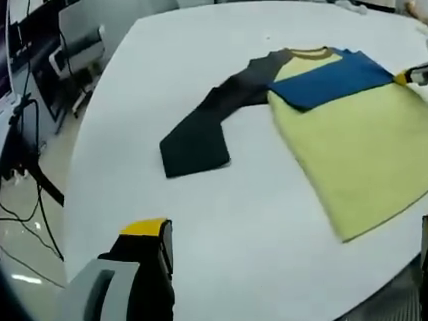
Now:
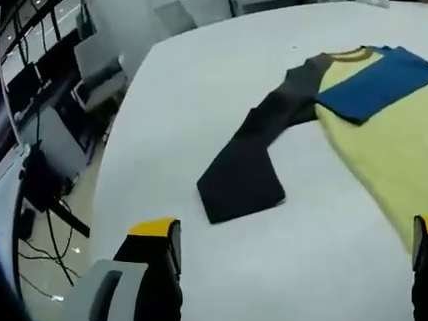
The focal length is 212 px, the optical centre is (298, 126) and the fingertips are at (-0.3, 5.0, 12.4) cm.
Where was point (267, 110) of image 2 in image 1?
[226, 90]
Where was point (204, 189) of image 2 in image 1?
[165, 148]
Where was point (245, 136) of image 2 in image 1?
[204, 110]
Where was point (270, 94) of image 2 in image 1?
[231, 77]
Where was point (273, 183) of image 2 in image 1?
[221, 150]
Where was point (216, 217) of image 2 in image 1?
[171, 172]
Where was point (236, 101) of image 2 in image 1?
[203, 79]
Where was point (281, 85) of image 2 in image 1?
[242, 71]
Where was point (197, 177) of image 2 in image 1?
[160, 138]
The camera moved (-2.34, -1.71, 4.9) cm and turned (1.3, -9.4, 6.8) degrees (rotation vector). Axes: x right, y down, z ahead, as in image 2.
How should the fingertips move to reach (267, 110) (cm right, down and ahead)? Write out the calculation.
In image 1: (226, 90)
Lens distortion: small
Without the rotation = (226, 90) rotated by (-1.3, 9.4, -6.8) degrees = (260, 103)
Shift in x = 260 − 267 = -7 px, too small to triangulate
Depth ≈ 30.6 cm
Right of the camera = (x − centre x) × depth / focal length = (267 − 298) × 30.6 / 212 = -4.5 cm
Down from the camera = (y − centre y) × depth / focal length = (110 − 126) × 30.6 / 212 = -2.3 cm
From the fingertips = (right, down, depth) − fingertips = (-4.5, -2.3, 30.6) − (-0.3, 5.0, 12.4) = (-4.2, -7.3, 18.2) cm
Between the fingers? no
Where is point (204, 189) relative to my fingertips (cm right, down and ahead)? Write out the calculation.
In image 1: (165, 148)
Lens distortion: noticeable, but triangulation still works here
Without the rotation = (165, 148) rotated by (-1.3, 9.4, -6.8) degrees = (212, 163)
Shift in y = 163 − 189 = -26 px
Pixels from centre = 163 − 126 = 37 px
Depth = (focal length × move down − pixels from centre × move ahead) / shift = (212 × (-1.71) − 37 × 4.9) / (-26) = (-362.52 − 181.3) / (-26) = -543.82 / (-26) = 20.9 cm
Right of the camera ≈ -10.3 cm
Down from the camera ≈ 6.9 cm
From the fingertips = (right, down, depth) − fingertips = (-10.3, 6.9, 20.9) − (-0.3, 5.0, 12.4) = (-10.0, 1.9, 8.5) cm
Between the fingers? no
